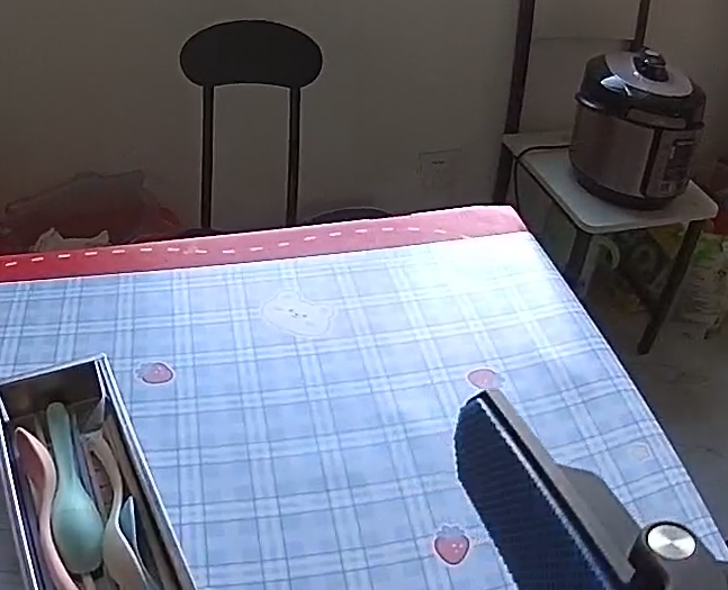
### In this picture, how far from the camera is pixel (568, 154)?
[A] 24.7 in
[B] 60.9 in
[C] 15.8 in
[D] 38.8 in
B

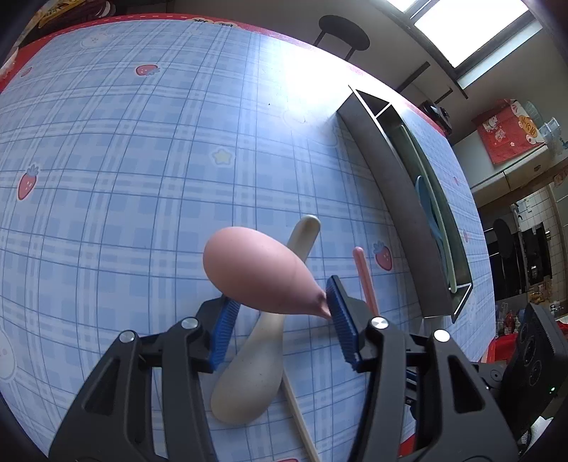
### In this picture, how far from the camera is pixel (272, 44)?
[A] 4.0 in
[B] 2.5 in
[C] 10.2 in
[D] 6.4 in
C

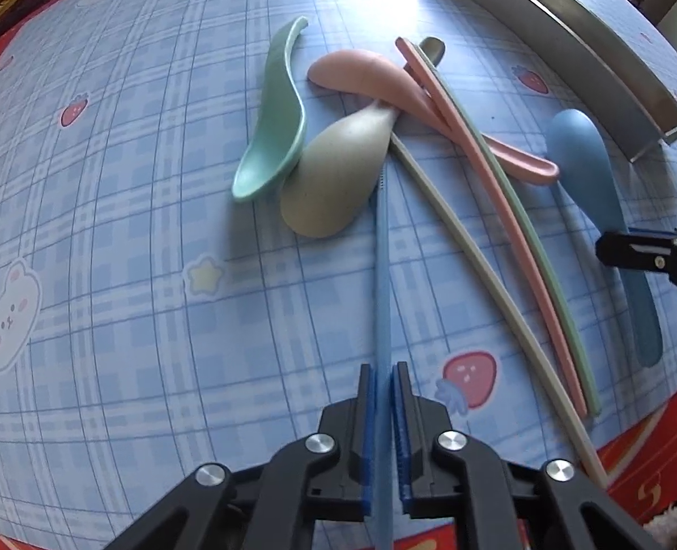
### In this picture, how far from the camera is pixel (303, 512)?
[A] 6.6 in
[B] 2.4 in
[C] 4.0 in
B

